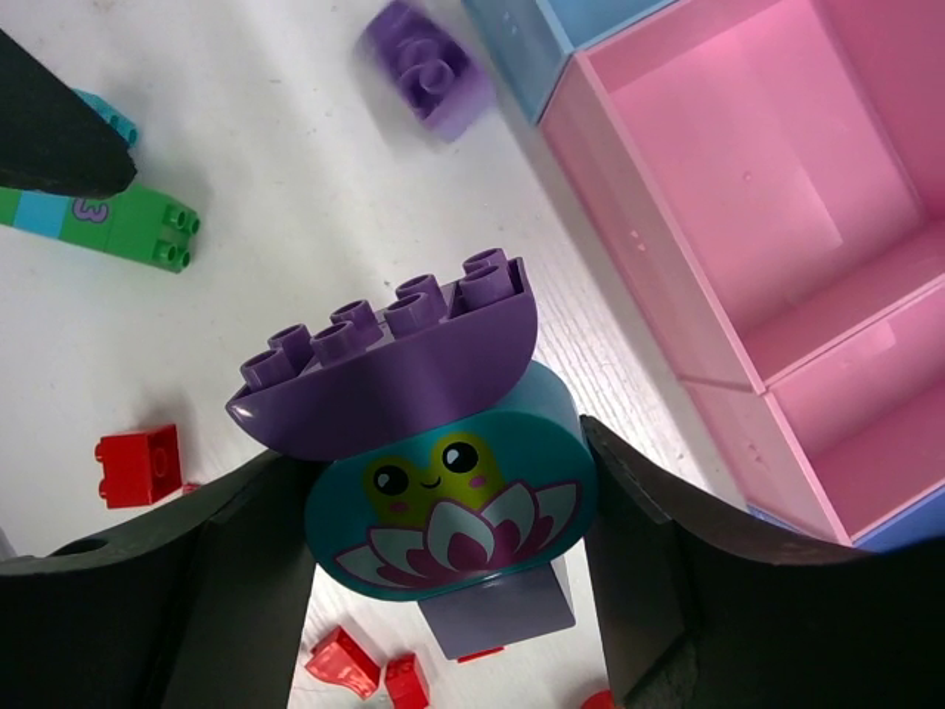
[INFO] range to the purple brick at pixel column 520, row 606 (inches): 5.1
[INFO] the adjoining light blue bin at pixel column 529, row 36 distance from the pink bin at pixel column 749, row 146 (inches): 5.3
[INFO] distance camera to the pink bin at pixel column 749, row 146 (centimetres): 29.7
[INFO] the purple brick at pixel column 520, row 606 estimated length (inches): 1.3
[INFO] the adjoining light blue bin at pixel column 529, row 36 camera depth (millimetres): 237
